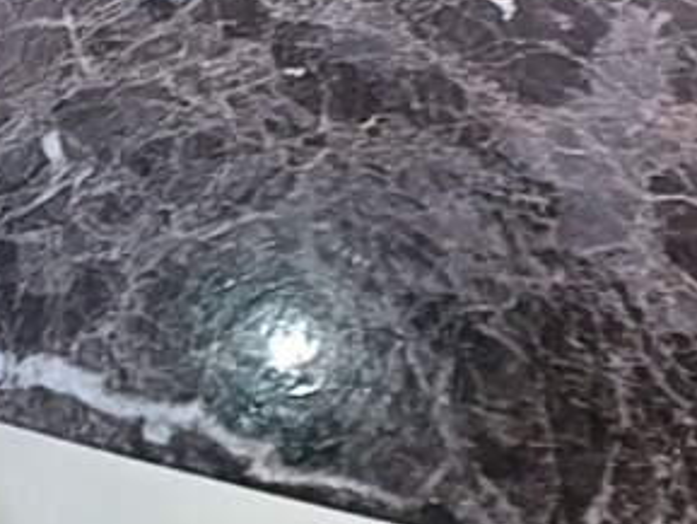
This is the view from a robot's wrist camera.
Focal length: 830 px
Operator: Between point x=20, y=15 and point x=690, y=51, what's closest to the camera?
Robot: The closer one is point x=690, y=51.
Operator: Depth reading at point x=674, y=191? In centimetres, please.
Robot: The camera is 10.8 centimetres from point x=674, y=191.
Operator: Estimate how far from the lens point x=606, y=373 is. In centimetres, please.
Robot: Roughly 10.1 centimetres.
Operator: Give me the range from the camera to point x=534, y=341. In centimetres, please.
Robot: It's 10.5 centimetres away.
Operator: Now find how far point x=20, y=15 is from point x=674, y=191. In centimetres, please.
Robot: Straight line: 13.1 centimetres.
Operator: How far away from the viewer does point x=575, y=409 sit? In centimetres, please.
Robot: Somewhere near 10.0 centimetres.
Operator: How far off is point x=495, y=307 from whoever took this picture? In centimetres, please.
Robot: Point x=495, y=307 sits about 10.8 centimetres away.
